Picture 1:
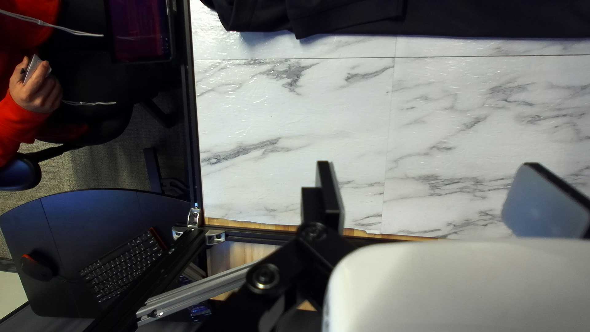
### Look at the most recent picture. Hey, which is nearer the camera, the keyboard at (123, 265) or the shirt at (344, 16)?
the shirt

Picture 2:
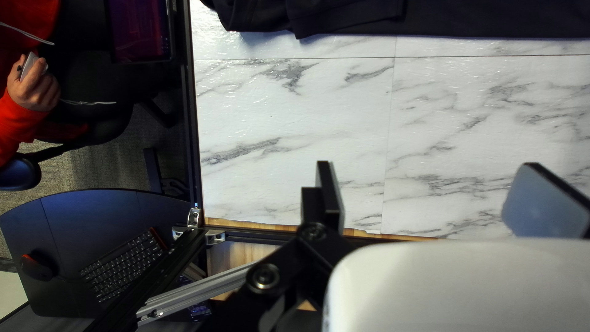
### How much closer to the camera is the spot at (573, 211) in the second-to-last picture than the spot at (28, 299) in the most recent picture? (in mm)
881mm

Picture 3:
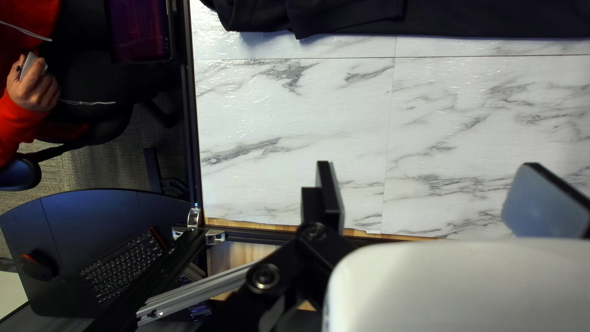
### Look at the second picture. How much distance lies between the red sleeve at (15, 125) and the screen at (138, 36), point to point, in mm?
399mm

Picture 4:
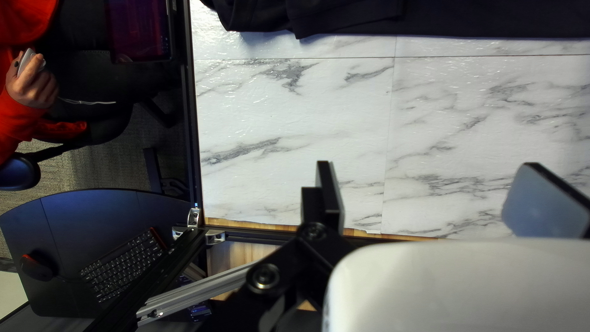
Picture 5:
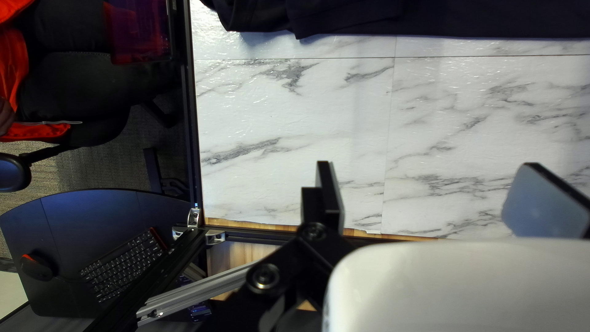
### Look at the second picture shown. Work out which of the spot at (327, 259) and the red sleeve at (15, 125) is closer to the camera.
the spot at (327, 259)

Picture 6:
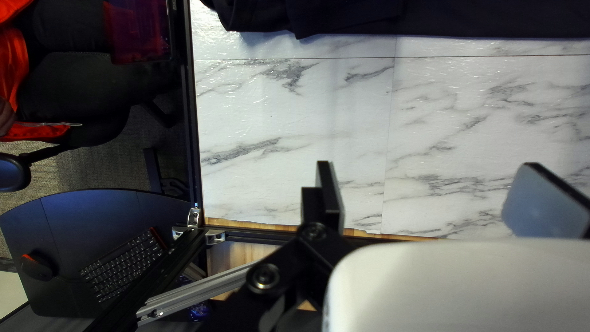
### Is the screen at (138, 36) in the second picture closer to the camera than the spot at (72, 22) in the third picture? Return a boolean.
true

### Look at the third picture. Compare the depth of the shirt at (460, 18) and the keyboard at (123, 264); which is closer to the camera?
the shirt

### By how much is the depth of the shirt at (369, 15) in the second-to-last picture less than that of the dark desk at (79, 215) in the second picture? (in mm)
424mm

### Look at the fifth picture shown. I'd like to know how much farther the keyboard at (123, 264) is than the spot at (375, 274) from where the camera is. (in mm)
790mm

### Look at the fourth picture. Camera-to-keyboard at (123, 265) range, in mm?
863mm

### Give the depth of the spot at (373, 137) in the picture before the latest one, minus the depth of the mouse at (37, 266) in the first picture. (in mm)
-425mm

